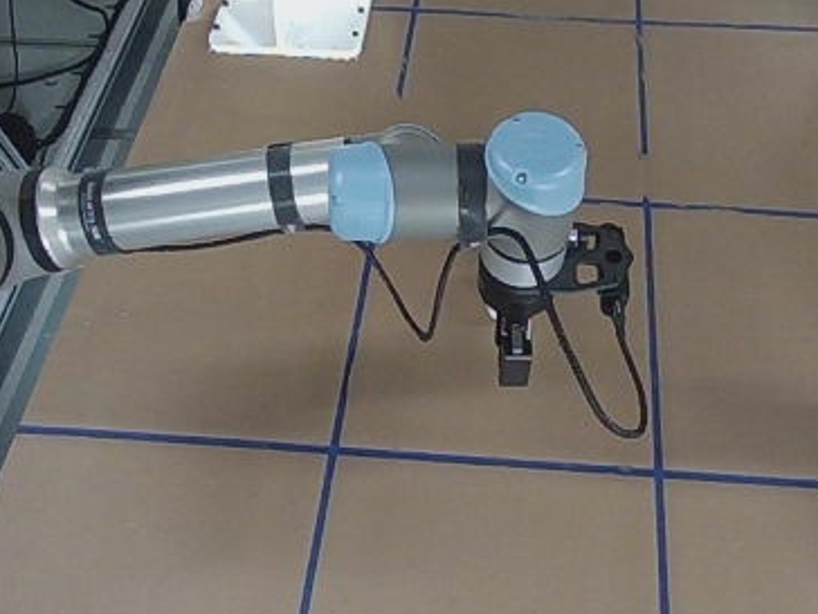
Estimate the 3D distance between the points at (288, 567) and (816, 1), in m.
1.27
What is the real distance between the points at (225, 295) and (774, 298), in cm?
75.9
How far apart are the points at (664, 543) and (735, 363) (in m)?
0.26
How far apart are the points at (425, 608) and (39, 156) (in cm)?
179.2
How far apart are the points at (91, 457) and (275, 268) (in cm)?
32.9
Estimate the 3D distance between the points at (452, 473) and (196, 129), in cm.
69.0
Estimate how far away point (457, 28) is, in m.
1.46
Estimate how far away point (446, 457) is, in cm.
101.9
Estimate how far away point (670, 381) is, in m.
1.08
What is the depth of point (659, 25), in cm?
146.5
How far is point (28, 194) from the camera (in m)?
0.71
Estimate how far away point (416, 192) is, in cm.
61.2
